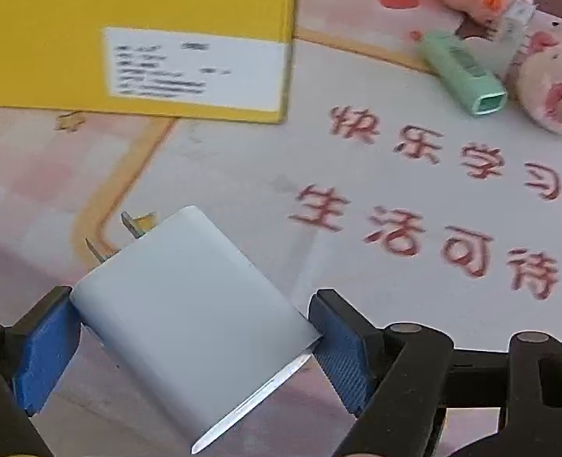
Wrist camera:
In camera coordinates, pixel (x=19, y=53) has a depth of 0.268 meters.
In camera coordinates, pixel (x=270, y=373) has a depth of 0.125 meters.
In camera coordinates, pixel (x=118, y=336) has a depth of 0.124 meters.
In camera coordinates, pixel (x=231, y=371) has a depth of 0.123 meters.
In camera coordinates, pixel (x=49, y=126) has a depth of 0.293 meters.
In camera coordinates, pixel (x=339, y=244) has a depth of 0.265 meters.
